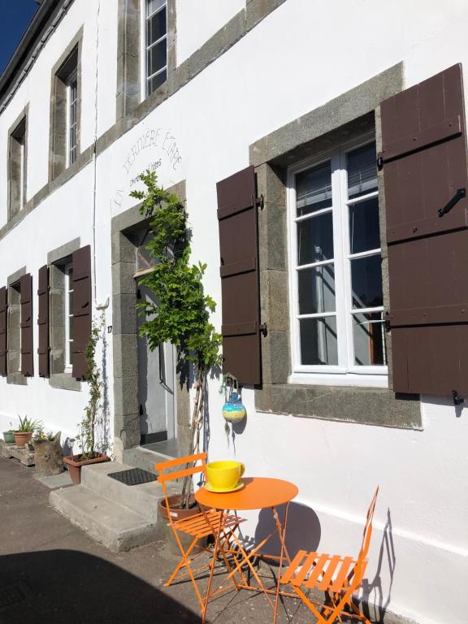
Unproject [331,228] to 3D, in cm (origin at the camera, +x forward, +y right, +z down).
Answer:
(365, 65, -55)

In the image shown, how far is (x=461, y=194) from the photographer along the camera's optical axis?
265 centimetres

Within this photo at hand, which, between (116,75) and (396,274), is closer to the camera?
(396,274)

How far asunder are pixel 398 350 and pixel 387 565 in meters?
1.16

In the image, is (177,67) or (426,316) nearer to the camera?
(426,316)

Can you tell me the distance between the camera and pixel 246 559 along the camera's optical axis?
9.98 feet

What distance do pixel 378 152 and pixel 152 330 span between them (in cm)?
227

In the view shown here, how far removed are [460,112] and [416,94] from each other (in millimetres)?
309

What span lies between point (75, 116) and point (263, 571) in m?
6.83

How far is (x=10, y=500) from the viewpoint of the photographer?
5.64 m

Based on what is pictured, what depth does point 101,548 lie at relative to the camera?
4.17 meters

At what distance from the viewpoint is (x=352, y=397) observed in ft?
10.4

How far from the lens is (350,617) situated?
9.73 feet

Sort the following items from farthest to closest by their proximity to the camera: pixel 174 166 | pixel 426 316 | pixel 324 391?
pixel 174 166 → pixel 324 391 → pixel 426 316

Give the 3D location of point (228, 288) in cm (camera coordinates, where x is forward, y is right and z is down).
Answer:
(412, -4, -18)

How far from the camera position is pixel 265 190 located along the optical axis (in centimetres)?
387

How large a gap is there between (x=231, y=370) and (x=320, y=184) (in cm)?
147

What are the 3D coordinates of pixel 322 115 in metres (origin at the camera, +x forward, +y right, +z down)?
(3.46, 0.56, -1.24)

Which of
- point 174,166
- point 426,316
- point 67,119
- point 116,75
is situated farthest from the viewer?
point 67,119

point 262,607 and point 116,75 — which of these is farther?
point 116,75

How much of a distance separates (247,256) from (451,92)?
1706mm

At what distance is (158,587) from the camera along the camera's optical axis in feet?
11.4

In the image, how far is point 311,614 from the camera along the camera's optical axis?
3.06m
